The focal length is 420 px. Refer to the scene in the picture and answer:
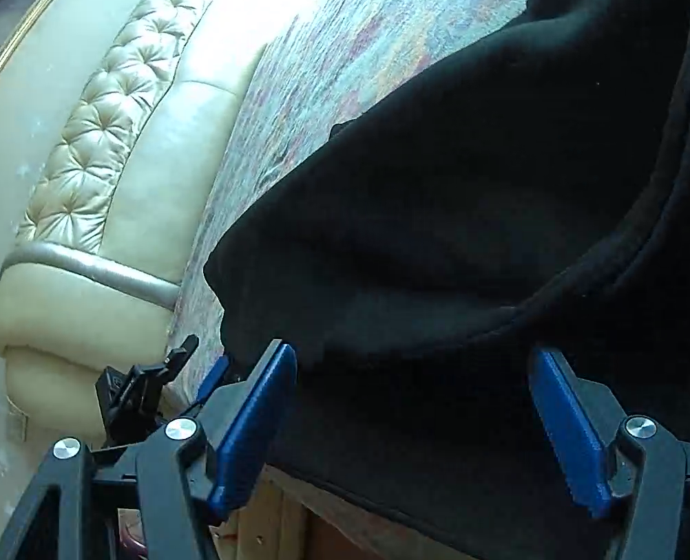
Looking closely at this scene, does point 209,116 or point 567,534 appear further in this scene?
point 209,116

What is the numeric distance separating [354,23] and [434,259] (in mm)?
448

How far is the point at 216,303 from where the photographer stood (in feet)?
2.264

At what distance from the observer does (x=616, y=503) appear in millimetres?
59

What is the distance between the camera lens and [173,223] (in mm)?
1105

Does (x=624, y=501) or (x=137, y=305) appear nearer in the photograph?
(x=624, y=501)

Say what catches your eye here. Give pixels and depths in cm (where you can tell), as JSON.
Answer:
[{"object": "bedspread", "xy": [343, 18]}, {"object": "pants", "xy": [481, 176], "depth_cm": 15.2}, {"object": "tufted cream headboard", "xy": [123, 100], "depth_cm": 115.1}]

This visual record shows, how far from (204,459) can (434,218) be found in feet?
0.414

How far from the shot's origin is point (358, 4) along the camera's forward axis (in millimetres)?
496

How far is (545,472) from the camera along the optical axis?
0.120 metres

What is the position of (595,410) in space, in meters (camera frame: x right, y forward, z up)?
(0.054, 0.080, -0.031)

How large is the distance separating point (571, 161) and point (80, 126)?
1.412 m

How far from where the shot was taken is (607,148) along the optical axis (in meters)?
0.116

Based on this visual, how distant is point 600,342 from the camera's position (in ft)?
0.365

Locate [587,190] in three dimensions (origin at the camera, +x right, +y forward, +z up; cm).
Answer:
(8.1, 12.4, 2.9)

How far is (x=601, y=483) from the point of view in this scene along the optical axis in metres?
0.063

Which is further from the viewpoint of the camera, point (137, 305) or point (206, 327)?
point (137, 305)

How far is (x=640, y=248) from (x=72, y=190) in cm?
132.7
